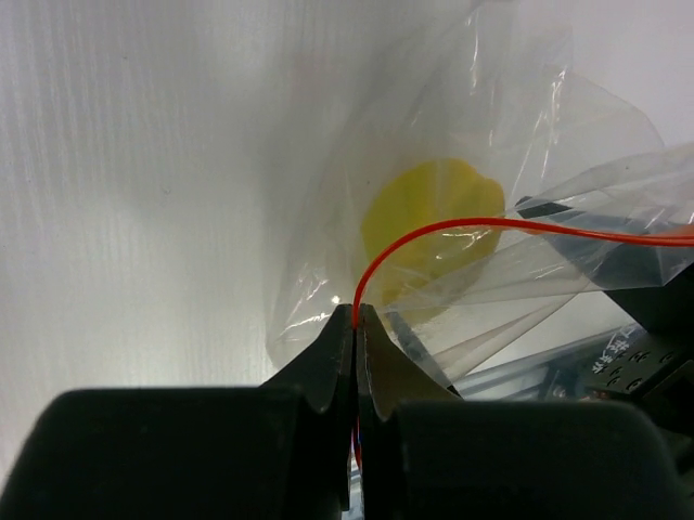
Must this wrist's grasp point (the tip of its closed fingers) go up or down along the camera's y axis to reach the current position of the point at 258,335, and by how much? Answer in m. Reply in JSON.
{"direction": "down", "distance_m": 0.021}

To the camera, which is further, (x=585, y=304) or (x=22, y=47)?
(x=585, y=304)

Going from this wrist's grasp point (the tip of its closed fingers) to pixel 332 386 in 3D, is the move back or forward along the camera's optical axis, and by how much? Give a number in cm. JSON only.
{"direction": "back", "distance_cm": 6.9}

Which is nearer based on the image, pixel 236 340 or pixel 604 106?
pixel 236 340

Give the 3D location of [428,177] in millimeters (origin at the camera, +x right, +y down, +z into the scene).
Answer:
(41, -45, 227)

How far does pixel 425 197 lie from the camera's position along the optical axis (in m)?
0.230

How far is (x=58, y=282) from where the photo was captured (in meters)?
0.169

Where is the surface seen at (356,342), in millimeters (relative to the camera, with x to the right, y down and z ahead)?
(1, 21, 108)

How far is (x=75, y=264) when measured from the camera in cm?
16.9

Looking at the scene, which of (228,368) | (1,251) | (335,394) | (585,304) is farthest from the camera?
(585,304)

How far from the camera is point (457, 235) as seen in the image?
23.9 cm

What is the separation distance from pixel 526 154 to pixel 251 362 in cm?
20.3

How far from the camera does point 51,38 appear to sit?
0.135m

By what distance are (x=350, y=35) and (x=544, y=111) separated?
0.444ft

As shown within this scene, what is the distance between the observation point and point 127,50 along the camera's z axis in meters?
0.145

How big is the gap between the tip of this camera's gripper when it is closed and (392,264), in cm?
8.4

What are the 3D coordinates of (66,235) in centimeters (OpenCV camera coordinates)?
(-11.1, -1.0, 16.3)

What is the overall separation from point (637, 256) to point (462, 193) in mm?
100

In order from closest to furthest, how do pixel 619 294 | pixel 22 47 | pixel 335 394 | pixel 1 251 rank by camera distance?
pixel 335 394 < pixel 22 47 < pixel 1 251 < pixel 619 294

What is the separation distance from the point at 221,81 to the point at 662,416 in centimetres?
19.9

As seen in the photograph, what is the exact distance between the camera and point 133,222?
17.2 cm

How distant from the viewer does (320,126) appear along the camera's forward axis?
0.191m

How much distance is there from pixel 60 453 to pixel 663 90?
384mm

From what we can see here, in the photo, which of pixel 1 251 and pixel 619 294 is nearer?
pixel 1 251

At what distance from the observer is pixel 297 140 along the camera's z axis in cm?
18.9

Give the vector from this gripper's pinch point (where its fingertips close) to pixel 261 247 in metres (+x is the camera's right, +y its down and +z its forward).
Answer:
(-0.045, -0.026, 0.056)

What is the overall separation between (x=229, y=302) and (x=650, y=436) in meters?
0.198
